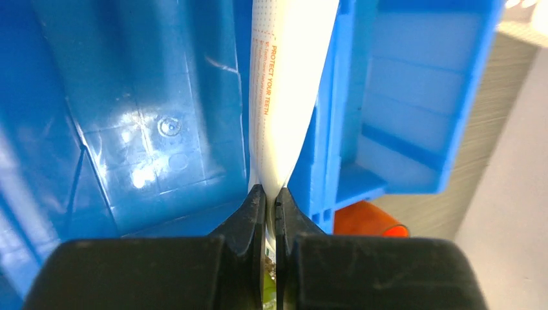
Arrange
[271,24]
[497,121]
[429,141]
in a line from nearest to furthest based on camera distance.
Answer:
[271,24]
[429,141]
[497,121]

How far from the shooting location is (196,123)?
0.773 feet

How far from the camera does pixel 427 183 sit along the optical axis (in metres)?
0.28

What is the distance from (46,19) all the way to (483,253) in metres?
0.82

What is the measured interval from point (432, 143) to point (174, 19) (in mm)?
243

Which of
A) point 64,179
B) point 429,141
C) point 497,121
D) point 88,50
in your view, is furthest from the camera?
point 497,121

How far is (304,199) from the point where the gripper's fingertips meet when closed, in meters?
0.05

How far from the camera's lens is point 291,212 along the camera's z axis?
0.10m

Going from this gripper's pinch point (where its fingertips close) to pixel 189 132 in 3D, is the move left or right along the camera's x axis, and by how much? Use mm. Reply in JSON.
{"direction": "left", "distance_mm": 69}

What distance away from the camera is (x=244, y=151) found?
0.890ft

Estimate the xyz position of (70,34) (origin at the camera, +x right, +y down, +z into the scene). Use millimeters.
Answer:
(-126, -76, 171)

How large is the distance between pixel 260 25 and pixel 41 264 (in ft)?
0.82

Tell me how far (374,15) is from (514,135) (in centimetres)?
46.2

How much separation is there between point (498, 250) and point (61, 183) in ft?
2.56

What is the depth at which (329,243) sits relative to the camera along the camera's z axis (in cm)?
3.4

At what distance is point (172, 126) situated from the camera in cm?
22.7

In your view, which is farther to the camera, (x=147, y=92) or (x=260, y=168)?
(x=147, y=92)

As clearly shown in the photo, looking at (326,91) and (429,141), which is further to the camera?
(429,141)

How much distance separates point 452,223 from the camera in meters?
0.61

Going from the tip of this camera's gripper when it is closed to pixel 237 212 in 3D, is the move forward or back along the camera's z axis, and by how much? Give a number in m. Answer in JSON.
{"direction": "back", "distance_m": 0.049}

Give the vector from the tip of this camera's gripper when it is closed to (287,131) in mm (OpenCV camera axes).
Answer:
(8, -29, -30)

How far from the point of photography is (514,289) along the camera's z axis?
23.25 inches

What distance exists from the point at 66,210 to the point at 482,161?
664 millimetres

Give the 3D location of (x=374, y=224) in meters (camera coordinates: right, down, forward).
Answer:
(0.115, 0.077, 0.317)

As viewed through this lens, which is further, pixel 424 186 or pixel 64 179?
pixel 424 186

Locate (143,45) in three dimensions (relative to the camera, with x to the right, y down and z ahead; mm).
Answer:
(-91, -78, 193)

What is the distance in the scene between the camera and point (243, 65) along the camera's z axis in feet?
0.76
